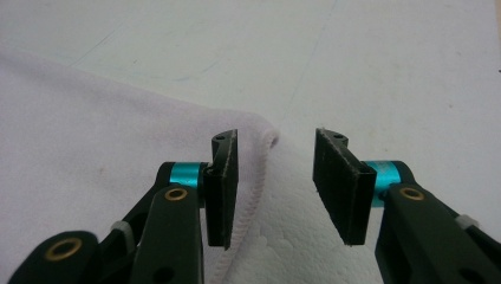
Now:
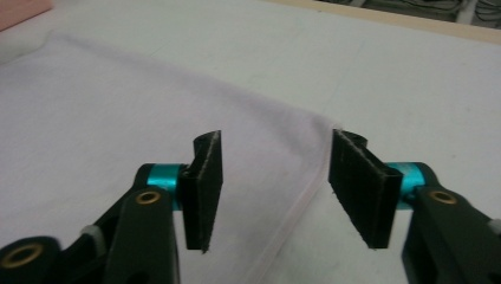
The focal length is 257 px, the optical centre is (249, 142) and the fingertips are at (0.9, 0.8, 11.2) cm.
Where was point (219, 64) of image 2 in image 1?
[180, 40]
